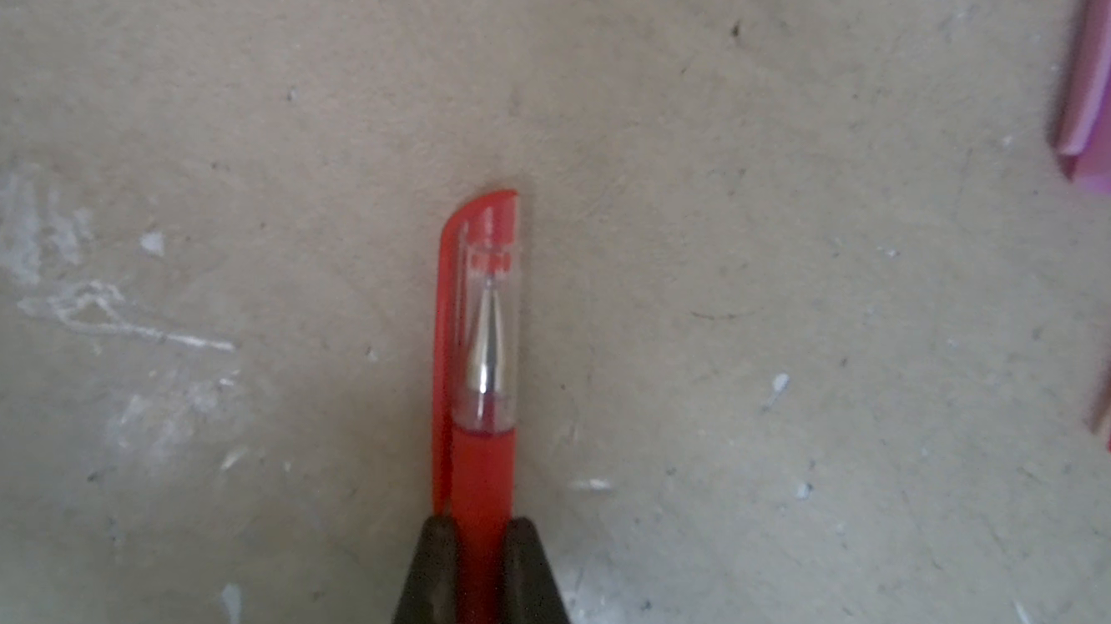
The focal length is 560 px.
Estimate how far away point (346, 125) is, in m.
0.09
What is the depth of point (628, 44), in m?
0.10
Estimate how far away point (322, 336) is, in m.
0.09
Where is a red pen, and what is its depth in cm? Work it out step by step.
Position in the image: (477, 285)
Edges: (433, 465), (513, 466)
Span in pixels = √((513 - 433)² + (466 - 465)²) = 80 px
Physical span ≈ 1.4 cm
Distance from the camera = focal length · physical span / span in pixels = 560 · 1.4 / 80 = 9.8 cm
